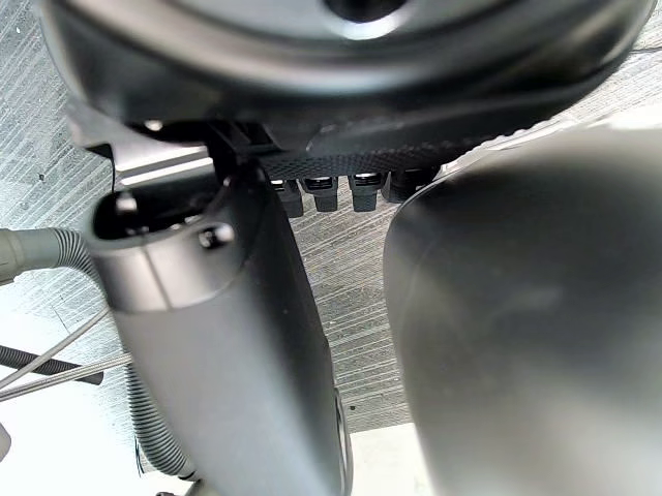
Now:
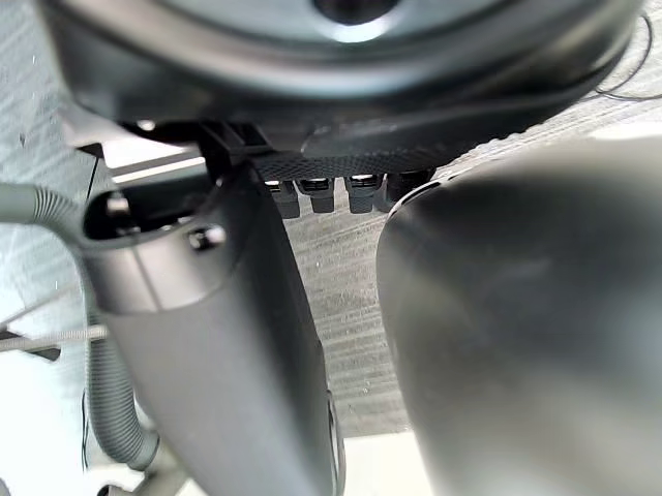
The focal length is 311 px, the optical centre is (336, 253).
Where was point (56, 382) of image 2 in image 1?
[104, 400]
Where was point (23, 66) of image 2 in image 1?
[31, 106]
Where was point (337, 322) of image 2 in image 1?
[360, 319]
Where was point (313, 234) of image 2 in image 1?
[326, 234]
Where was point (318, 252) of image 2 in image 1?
[333, 252]
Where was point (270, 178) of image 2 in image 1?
on the gripper
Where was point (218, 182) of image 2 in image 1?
on the gripper
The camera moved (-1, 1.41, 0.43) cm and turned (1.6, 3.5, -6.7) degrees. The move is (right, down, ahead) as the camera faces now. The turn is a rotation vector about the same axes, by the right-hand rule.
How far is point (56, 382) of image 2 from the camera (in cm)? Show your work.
Same point in image 1: (104, 400)
Lens distortion: small
Corrected for the turn = (104, 400) rotated by (-1.6, -3.5, 6.7) degrees = (52, 387)
Disparity in y = 387 - 382 = 5 px, too small to triangulate
Estimated depth: about 84.9 cm
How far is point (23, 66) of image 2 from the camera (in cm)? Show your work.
Same point in image 1: (31, 106)
Lens distortion: too large to triangulate
Estimated depth: about 76.7 cm
